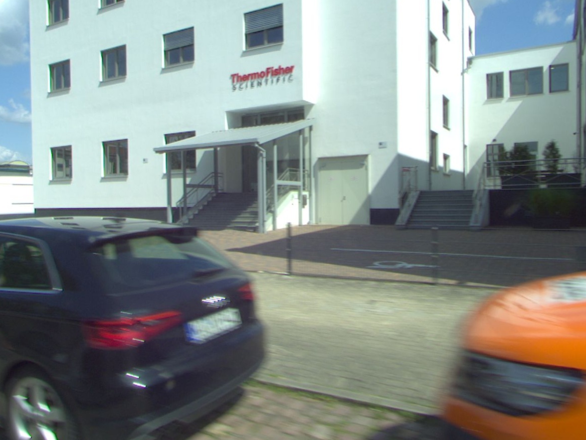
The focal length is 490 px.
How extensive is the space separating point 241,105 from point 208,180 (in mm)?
3464

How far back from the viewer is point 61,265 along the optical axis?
2.78 metres

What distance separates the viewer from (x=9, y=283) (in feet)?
10.7

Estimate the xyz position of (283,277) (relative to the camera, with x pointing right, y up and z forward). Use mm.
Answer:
(-174, -957, 8604)

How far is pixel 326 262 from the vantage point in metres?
10.3

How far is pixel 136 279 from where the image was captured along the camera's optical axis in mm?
4362

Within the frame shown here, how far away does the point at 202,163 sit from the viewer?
847 inches

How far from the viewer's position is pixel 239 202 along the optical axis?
19299 millimetres

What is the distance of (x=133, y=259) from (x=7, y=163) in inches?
1764

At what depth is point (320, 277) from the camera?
8485 millimetres

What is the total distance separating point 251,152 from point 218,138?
469 cm

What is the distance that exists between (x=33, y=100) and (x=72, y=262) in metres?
28.5

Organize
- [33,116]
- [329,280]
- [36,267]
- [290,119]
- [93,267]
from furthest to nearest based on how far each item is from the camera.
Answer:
[33,116] → [290,119] → [329,280] → [36,267] → [93,267]

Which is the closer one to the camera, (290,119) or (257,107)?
(257,107)

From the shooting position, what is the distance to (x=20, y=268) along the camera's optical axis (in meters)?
3.37

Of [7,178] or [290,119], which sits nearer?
[290,119]

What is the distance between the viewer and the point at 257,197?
19.4 m

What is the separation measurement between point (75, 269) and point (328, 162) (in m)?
17.4

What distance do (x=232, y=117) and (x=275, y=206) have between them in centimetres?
600

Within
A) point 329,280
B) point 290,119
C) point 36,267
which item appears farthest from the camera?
point 290,119

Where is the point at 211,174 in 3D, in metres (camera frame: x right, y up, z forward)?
(-3.38, 1.82, 20.21)

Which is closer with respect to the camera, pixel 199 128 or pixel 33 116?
pixel 199 128

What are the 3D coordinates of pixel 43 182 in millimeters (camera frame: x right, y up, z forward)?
(-14140, 2008, 26690)
